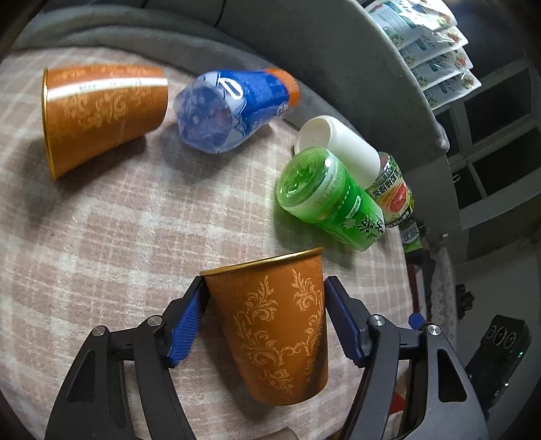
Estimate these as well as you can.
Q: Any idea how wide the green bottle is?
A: 2.0 inches.
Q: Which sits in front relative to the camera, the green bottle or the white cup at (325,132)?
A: The green bottle.
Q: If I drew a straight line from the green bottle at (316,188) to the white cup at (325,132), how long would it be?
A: 3.3 inches.
